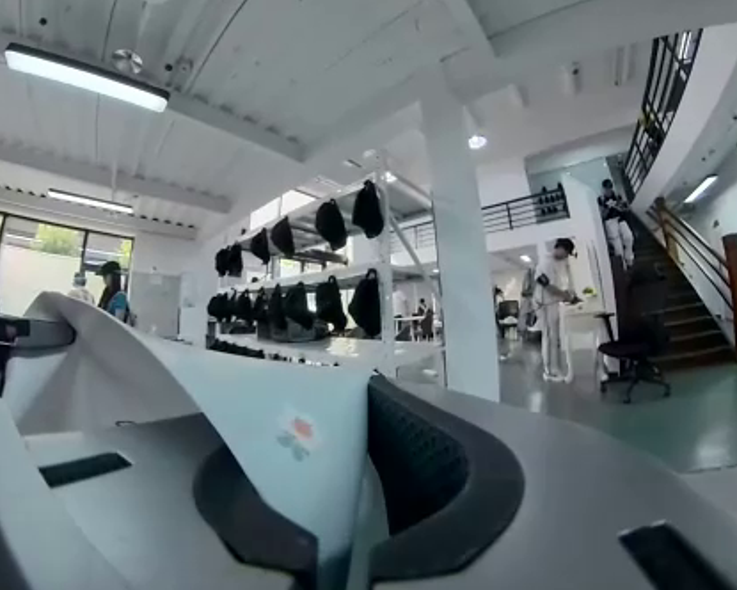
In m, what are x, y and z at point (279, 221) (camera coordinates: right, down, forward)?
(-0.557, -0.446, 1.589)

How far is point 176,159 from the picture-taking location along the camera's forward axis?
7.810 ft

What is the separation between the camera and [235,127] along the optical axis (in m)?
1.839

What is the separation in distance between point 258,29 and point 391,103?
1.062 m

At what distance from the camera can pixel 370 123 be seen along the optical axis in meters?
1.815

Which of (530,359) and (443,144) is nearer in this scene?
(443,144)

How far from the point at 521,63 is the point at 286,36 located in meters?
1.474

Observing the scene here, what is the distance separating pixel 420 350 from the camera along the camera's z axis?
4.393 ft

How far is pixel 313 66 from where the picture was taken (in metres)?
1.434

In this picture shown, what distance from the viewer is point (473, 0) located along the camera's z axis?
2.968 ft

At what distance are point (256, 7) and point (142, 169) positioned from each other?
259.9 cm

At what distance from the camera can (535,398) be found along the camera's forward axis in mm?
2283

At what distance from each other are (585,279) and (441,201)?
286.6 centimetres

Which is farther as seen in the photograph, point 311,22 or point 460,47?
point 460,47

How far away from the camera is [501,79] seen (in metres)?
1.251

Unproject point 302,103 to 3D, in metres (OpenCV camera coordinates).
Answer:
(-0.551, -1.523, 1.809)

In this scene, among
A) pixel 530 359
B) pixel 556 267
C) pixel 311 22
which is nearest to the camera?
pixel 311 22

